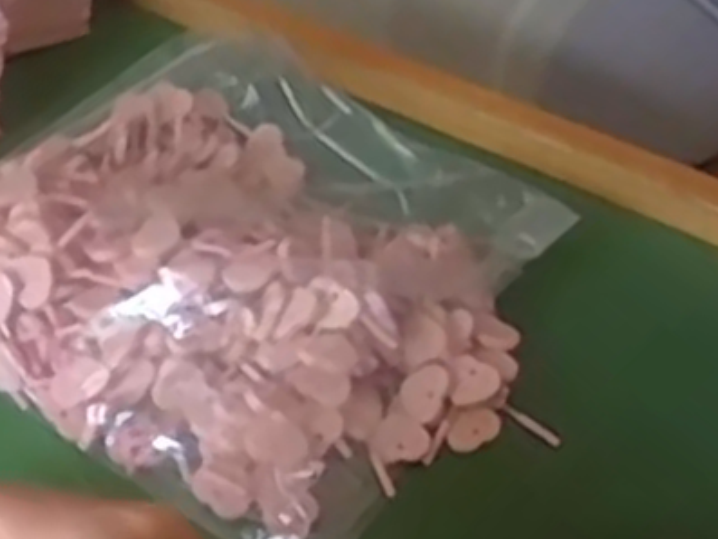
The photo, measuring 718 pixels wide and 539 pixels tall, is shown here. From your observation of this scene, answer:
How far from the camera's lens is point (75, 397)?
1.454ft

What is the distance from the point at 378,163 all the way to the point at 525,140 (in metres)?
0.07

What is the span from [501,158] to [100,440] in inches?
9.71

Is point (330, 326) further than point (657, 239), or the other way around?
point (657, 239)

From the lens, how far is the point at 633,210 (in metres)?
0.56

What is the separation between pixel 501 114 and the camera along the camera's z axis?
58.8 centimetres

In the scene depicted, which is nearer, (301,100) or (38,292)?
(38,292)

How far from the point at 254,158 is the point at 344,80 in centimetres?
7.9

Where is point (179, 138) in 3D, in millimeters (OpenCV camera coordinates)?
(-79, -58, 552)

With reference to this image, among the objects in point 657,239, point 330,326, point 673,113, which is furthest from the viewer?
point 673,113

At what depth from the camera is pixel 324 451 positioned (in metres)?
0.45

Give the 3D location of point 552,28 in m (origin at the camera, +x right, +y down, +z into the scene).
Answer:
(0.175, -0.218, 1.141)

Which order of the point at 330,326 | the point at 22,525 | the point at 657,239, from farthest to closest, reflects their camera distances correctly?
the point at 657,239, the point at 330,326, the point at 22,525

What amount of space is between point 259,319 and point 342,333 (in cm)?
3.0

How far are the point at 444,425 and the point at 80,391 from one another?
0.13m

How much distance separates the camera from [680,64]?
1.09 m

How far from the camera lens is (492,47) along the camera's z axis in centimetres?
114.6

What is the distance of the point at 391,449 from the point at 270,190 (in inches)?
5.88

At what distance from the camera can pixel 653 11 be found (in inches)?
42.58

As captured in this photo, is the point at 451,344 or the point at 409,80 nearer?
the point at 451,344

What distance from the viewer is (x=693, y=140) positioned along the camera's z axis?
1118mm

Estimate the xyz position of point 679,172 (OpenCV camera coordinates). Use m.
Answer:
(0.139, -0.042, 0.554)

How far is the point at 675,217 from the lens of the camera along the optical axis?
557 mm
